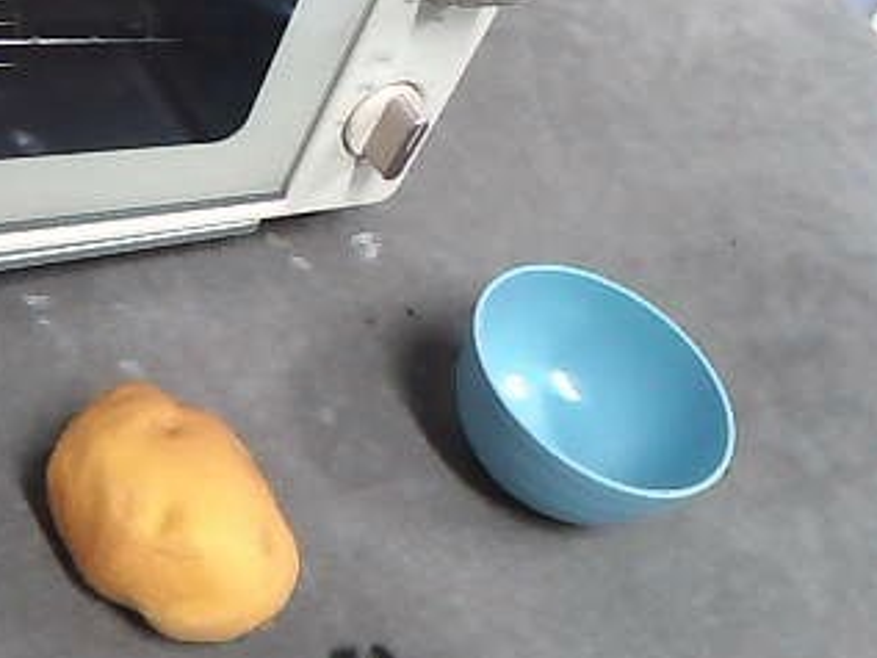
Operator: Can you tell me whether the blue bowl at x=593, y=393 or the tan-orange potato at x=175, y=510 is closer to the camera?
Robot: the tan-orange potato
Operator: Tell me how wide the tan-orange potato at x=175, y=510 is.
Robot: around 2.7 in
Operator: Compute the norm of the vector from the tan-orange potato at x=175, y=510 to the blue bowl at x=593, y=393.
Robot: around 9.4 in
